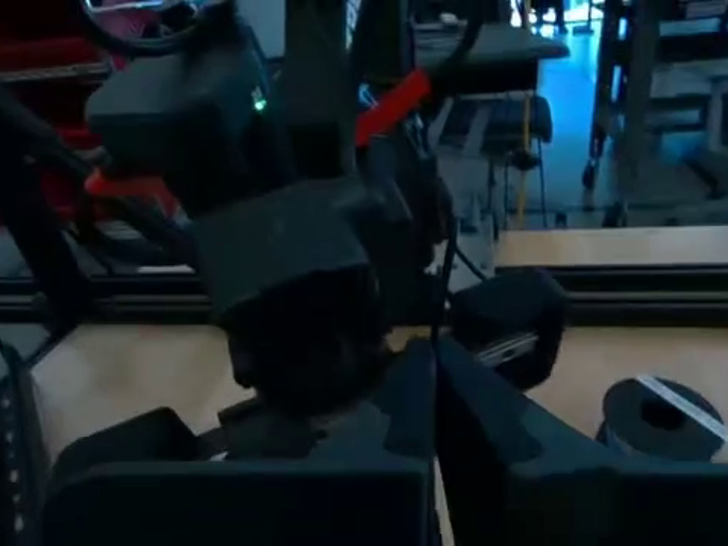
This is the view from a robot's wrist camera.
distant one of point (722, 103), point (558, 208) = Point (558, 208).
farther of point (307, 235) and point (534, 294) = Point (534, 294).
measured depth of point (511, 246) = 55.4 cm.
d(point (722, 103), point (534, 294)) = 224.3 cm.
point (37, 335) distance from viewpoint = 52.6 cm.
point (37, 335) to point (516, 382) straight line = 51.6 cm.
